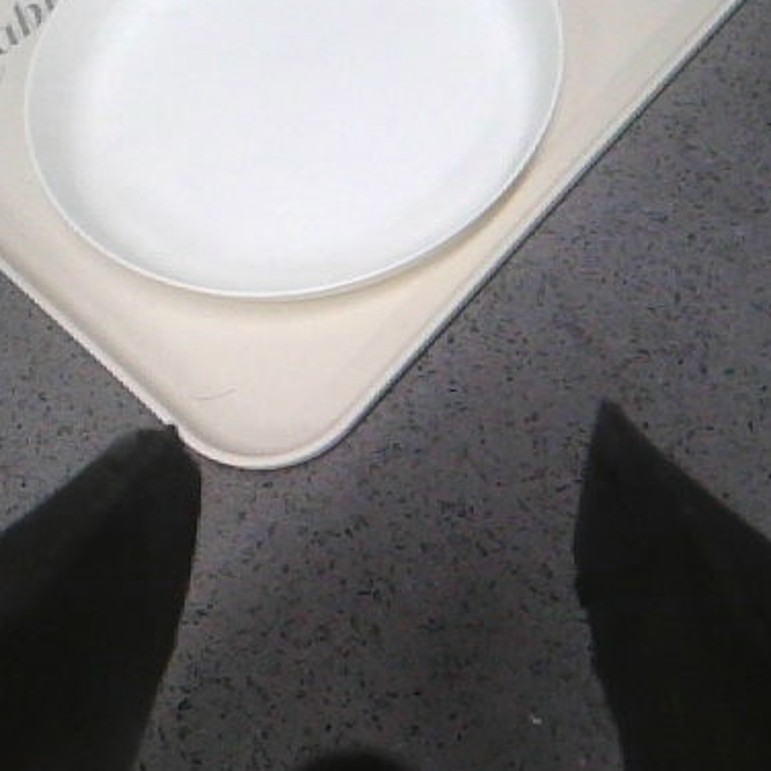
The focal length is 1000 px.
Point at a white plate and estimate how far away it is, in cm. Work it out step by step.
Pixel: (296, 80)
Endpoints: (29, 80), (558, 80)
Span in pixels = 558 - 29 = 529 px
True span: about 18.4 cm
Distance from the camera = focal length * true span / span in pixels = 1000 * 18.4 / 529 = 34.8 cm
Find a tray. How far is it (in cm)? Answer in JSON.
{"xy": [259, 380], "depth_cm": 30.9}
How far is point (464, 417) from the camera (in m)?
0.297
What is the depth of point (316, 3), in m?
0.378
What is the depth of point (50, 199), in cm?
32.7
